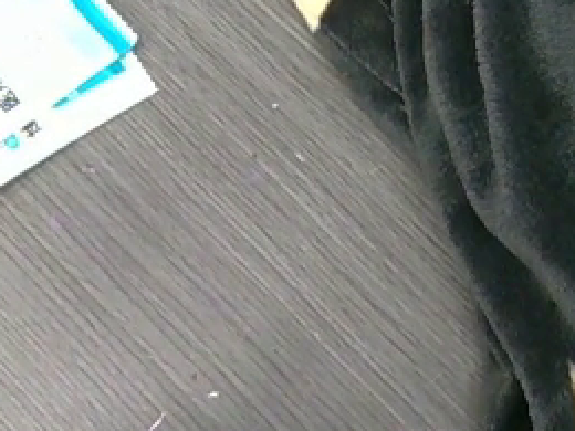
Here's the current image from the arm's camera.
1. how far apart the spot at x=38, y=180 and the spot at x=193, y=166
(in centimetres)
Roughly 5.6 cm
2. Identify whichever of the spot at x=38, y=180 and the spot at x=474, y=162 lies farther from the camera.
The spot at x=38, y=180
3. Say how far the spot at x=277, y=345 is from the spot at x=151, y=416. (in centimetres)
Roughly 5.0 cm
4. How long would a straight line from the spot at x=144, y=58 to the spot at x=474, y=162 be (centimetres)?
Roughly 13.4 cm
